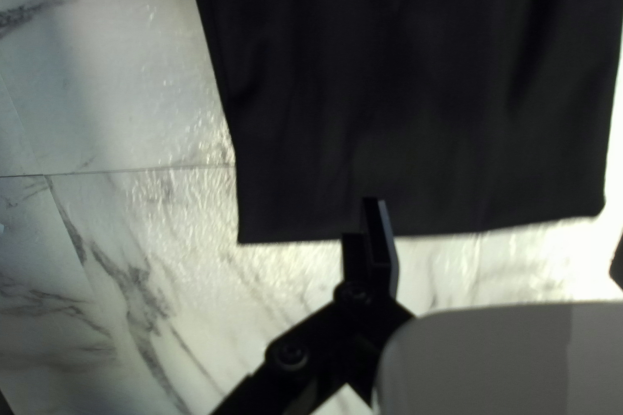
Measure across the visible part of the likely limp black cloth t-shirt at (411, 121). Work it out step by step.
Real span: about 21.9 cm
Edges: (227, 121), (609, 121)
Span in pixels = 609 - 227 = 382 px
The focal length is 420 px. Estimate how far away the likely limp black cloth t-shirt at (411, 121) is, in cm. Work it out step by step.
Distance from the camera = focal length * real span / span in pixels = 420 * 21.9 / 382 = 24.1 cm
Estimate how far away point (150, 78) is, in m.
0.261
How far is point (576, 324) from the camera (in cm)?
7.9
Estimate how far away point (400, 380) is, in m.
0.073
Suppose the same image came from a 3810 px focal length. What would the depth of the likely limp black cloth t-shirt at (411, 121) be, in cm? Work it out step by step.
Distance from the camera = focal length * real span / span in pixels = 3810 * 21.9 / 382 = 218.4 cm
